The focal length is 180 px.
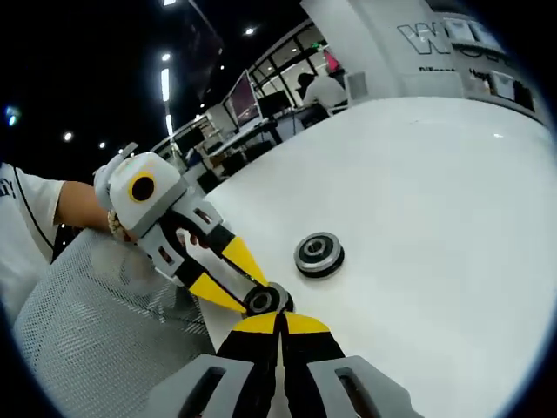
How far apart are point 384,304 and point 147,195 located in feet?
0.702

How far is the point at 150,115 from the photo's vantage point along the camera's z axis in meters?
2.689

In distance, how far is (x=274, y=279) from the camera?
174 millimetres

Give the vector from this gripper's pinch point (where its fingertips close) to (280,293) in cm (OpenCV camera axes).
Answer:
(-0.4, -0.5, 1.0)

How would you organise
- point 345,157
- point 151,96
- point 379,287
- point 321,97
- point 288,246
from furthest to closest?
point 151,96
point 321,97
point 345,157
point 288,246
point 379,287

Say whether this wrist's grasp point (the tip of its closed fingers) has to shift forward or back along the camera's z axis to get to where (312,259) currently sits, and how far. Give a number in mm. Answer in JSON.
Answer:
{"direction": "forward", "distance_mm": 23}

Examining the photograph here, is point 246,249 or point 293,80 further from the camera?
point 293,80

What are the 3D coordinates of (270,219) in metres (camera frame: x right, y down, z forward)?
(-0.016, -0.001, 0.263)

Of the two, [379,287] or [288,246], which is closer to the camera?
[379,287]

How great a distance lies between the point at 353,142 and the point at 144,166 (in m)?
0.387

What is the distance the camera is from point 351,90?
1.312m

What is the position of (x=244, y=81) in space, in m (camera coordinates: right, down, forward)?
(-0.146, -0.561, 0.583)

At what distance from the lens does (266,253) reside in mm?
209

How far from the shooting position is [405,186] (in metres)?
0.186

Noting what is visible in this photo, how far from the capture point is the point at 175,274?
0.440ft

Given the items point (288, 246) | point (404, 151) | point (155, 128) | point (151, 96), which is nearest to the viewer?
point (288, 246)

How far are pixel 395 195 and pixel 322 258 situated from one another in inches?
4.85

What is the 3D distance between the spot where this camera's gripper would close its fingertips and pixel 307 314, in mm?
22

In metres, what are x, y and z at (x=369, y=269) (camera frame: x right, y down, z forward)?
(0.073, 0.041, 0.136)

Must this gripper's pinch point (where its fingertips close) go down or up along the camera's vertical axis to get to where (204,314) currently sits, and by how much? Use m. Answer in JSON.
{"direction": "down", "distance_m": 0.044}

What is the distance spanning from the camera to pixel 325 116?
1.755 m

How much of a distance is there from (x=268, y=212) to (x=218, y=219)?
129 mm

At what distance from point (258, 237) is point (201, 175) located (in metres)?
3.340

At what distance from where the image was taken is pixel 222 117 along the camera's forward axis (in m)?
4.408

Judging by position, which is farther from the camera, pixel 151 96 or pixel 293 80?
pixel 293 80

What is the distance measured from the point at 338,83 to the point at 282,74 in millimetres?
2239

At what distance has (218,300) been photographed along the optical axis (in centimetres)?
12.8
